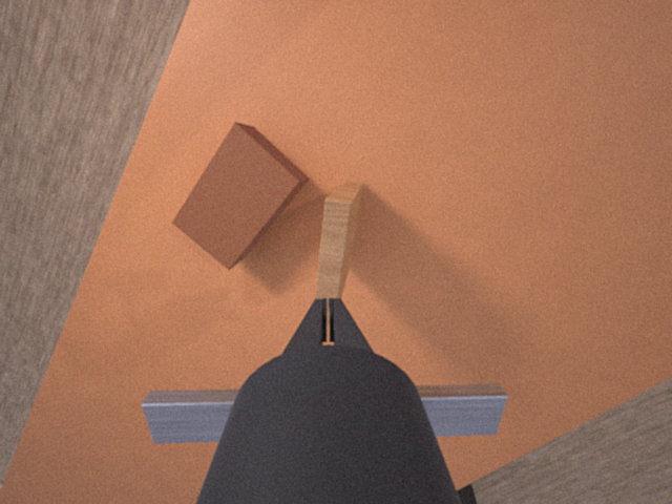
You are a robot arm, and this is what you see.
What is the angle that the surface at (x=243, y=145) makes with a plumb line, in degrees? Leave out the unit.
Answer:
90
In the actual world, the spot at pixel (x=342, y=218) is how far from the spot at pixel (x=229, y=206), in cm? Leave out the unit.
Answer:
18.0
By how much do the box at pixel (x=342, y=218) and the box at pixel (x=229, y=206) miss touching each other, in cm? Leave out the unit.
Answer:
4.7
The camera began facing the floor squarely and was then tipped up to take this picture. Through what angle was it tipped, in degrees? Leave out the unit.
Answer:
21
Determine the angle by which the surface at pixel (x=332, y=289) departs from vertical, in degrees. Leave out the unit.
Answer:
89
